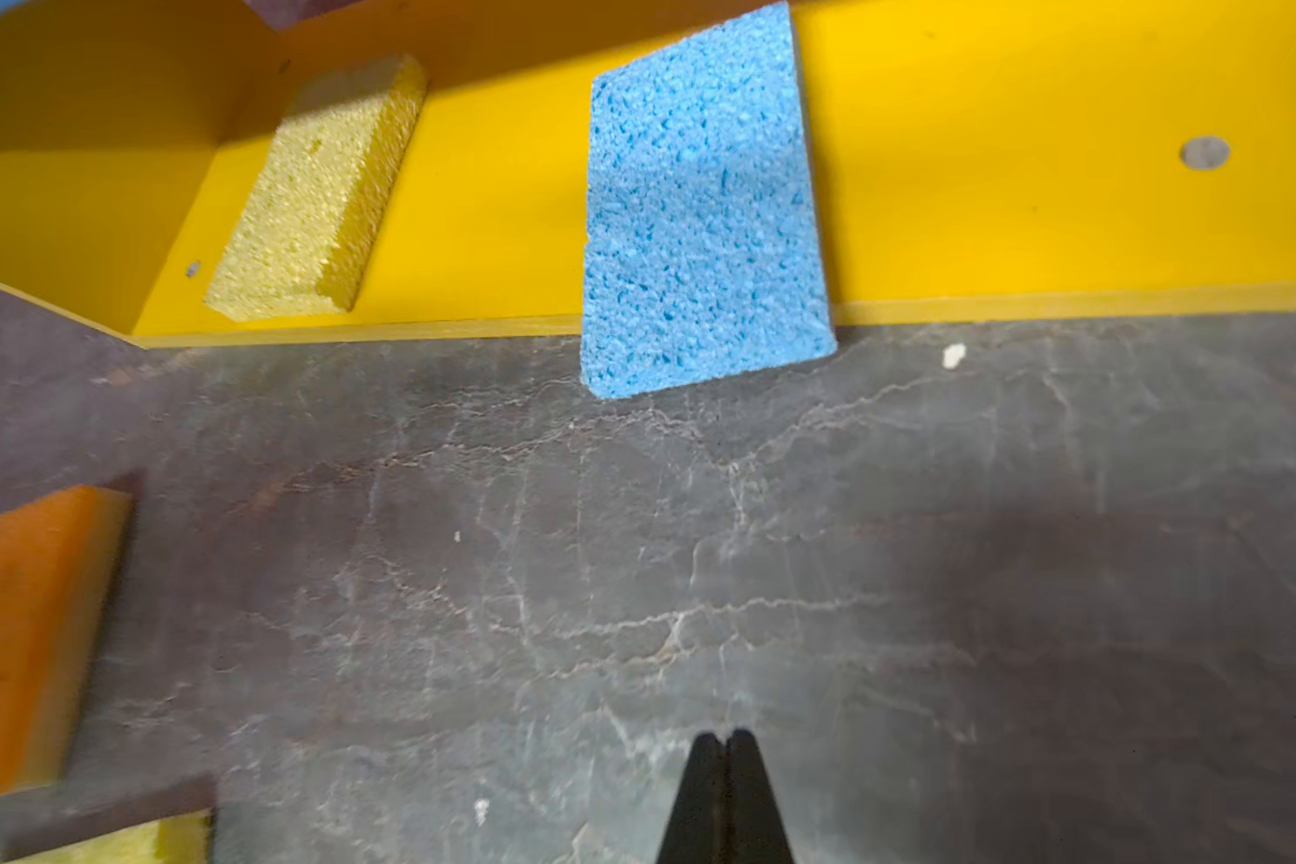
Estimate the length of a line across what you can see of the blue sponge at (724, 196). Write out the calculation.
Real span ≈ 7.4 cm
Opposite edges: (588, 215), (811, 185)
Span in pixels = sqrt((811 - 588)^2 + (215 - 185)^2) = 225 px
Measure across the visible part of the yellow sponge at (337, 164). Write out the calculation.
Real span ≈ 12.4 cm
Opposite edges: (271, 317), (384, 58)
Span in pixels = sqrt((384 - 271)^2 + (317 - 58)^2) = 283 px
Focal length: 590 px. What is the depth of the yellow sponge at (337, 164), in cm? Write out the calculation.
Depth = focal length * real span / span in pixels = 590 * 12.4 / 283 = 25.9 cm
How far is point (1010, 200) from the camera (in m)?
0.161
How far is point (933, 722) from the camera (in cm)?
13.9
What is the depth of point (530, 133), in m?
0.241
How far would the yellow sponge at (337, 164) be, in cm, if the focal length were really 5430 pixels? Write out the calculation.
Depth = focal length * real span / span in pixels = 5430 * 12.4 / 283 = 237.9 cm
